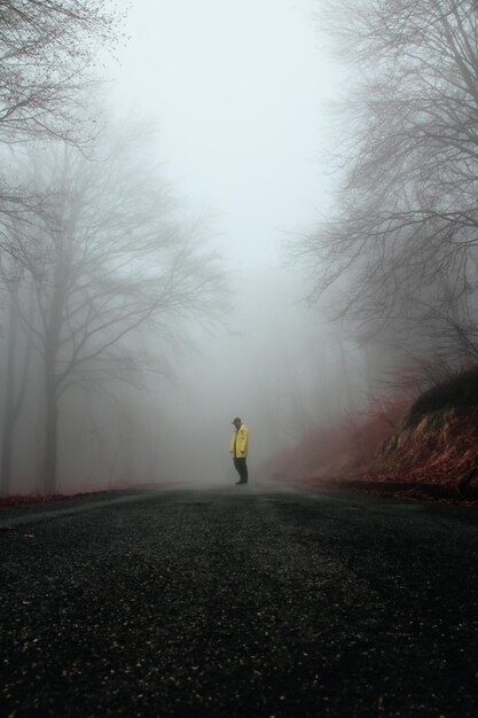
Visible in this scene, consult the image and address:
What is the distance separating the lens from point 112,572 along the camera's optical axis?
180 cm

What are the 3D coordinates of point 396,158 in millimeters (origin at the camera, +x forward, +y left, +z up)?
(8633, -2964, 3776)

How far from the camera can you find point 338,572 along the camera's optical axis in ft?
5.81

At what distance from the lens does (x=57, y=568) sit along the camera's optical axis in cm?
187

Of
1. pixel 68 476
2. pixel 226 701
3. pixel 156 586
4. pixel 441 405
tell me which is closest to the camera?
pixel 226 701

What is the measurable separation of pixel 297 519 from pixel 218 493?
356cm

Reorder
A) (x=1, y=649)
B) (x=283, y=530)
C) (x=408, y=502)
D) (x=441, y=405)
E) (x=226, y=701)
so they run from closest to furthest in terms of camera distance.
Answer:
(x=226, y=701)
(x=1, y=649)
(x=283, y=530)
(x=408, y=502)
(x=441, y=405)

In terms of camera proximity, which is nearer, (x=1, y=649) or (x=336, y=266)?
(x=1, y=649)

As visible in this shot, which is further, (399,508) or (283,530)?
(399,508)

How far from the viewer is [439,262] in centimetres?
886

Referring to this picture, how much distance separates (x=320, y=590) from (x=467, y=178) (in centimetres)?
930

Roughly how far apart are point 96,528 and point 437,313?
298 inches

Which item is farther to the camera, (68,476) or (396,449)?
(68,476)

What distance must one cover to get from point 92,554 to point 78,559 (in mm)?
99

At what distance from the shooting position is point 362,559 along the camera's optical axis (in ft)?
6.64

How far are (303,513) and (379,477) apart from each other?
525 centimetres

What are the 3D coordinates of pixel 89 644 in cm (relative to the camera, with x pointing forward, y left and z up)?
(112, 37, -70)

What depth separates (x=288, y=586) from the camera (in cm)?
160

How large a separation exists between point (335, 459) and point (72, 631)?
1717 centimetres

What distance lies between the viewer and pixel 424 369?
34.2ft

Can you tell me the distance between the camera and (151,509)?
418 cm

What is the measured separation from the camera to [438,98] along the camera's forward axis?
27.8ft

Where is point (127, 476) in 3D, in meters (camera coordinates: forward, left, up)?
(29.66, 7.21, -7.62)
